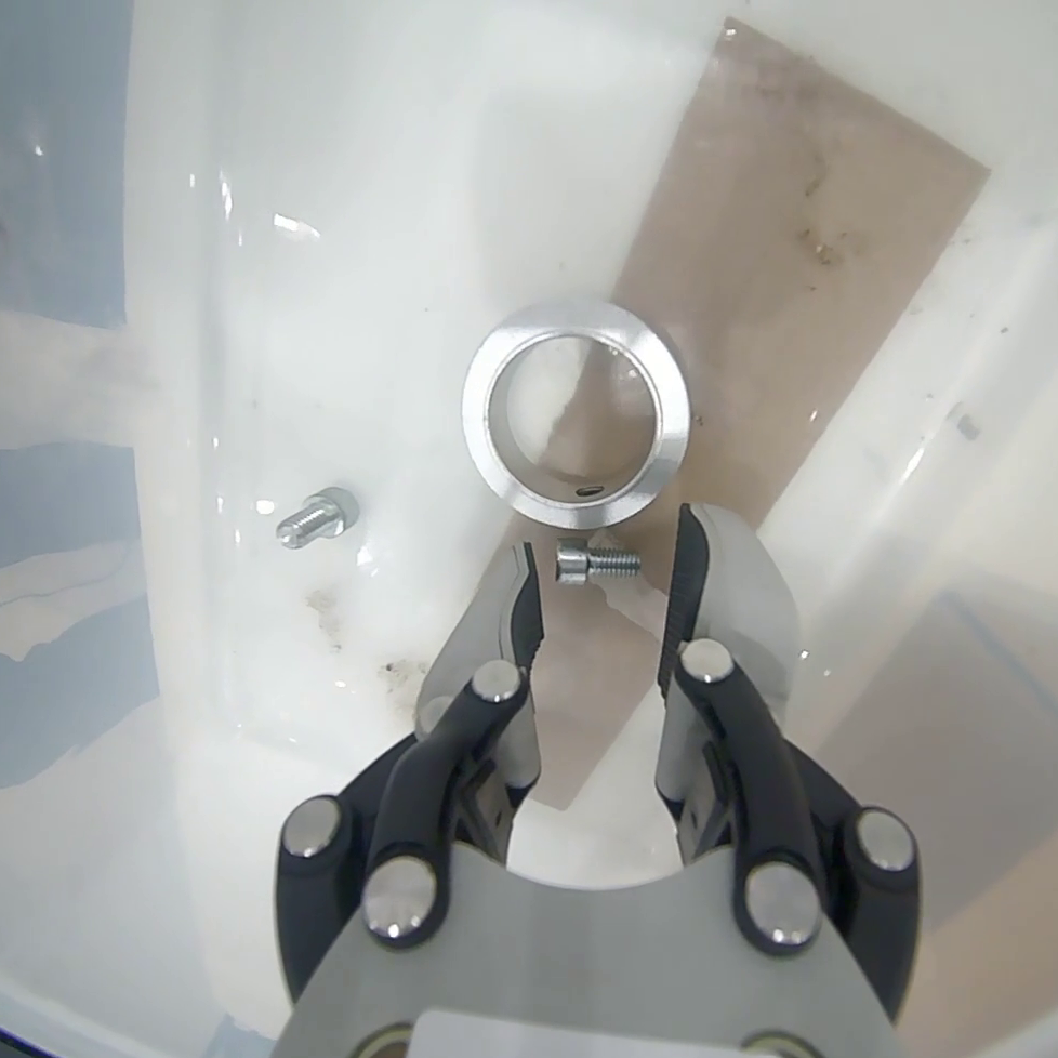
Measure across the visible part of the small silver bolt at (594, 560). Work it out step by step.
Real span: about 2.2 cm
Opposite edges: (556, 560), (639, 560)
Apparent span = 639 - 556 = 83 px
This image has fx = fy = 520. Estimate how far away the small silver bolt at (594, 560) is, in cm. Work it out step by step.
Depth = focal length * real span / apparent span = 520 * 2.2 / 83 = 13.8 cm
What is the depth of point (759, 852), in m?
0.06
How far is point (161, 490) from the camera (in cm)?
14.2
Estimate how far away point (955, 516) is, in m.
0.13
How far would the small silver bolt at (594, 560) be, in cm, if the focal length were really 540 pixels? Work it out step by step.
Depth = focal length * real span / apparent span = 540 * 2.2 / 83 = 14.3 cm
